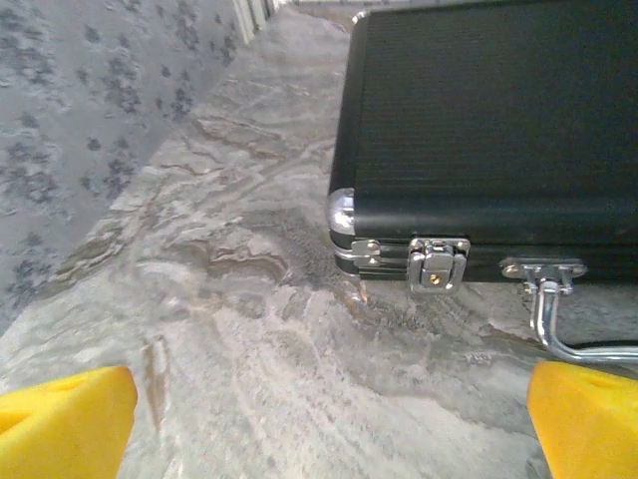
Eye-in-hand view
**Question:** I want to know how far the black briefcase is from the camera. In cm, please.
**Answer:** 18.8 centimetres

